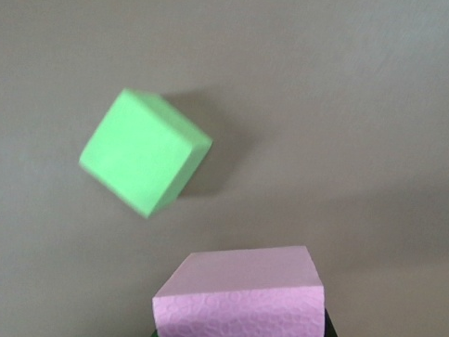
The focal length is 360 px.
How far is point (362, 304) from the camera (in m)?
0.31
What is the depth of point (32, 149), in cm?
30.6
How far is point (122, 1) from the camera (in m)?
0.28
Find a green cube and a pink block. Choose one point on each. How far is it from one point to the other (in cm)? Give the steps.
Green cube: at (145, 149), depth ≈ 23.8 cm
Pink block: at (239, 314), depth ≈ 12.4 cm
Difference across the image ≈ 10.1 cm
Depth difference = 23.8 − 12.4 = 11.4 cm
Distance = √(difference across the image² + depth difference²) = √(10.1² + 11.4²) = 15.2 cm
